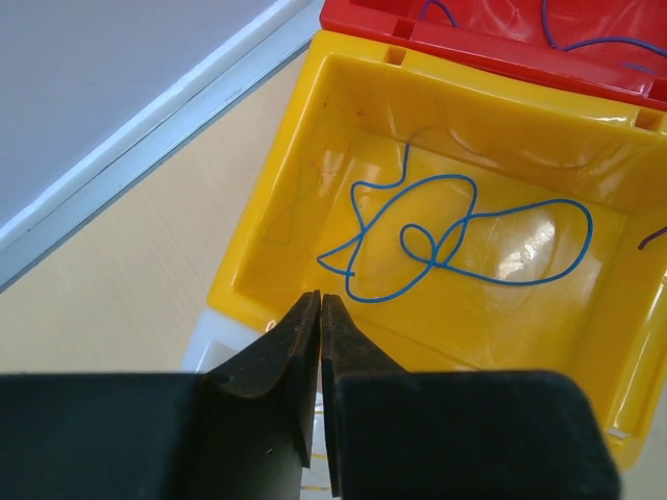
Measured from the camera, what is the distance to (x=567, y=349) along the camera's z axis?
198 millimetres

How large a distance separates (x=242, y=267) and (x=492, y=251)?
124mm

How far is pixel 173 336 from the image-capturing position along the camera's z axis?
0.247 m

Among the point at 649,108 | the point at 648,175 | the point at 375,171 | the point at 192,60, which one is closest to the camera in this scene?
the point at 649,108

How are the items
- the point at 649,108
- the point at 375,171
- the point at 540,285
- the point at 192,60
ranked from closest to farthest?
the point at 649,108
the point at 540,285
the point at 375,171
the point at 192,60

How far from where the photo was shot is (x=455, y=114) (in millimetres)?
172

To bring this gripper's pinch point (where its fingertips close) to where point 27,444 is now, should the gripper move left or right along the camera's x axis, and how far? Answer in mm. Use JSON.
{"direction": "left", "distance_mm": 17}

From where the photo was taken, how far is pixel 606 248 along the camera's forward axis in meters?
0.197

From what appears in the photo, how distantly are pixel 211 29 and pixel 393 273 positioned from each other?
0.595ft

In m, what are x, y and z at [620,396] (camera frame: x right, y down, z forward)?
(0.109, 0.054, 0.155)

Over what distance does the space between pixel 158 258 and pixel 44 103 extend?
0.104 meters

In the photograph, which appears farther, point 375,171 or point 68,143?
point 68,143

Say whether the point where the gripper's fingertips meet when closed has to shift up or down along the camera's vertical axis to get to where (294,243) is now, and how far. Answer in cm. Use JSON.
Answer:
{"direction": "up", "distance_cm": 2.3}

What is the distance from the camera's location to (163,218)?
255 millimetres

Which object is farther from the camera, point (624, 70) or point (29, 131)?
point (29, 131)

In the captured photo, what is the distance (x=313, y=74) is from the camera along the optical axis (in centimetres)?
17.0

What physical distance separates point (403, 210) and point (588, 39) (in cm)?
12.9

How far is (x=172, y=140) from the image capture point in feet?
0.872

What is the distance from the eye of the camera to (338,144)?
0.210m

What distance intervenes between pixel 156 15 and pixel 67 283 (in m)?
0.176

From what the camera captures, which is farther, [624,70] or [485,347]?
[485,347]

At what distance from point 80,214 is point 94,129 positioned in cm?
5.8

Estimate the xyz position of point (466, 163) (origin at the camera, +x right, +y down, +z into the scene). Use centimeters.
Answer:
(6.8, -4.9, 21.4)

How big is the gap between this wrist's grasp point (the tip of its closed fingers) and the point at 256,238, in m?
0.045

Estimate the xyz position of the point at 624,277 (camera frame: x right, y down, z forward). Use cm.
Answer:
(13.0, 1.0, 18.2)

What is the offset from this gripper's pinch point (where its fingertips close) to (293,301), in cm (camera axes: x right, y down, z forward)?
(-1.7, 0.8, 7.1)

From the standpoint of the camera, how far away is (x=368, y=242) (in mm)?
223
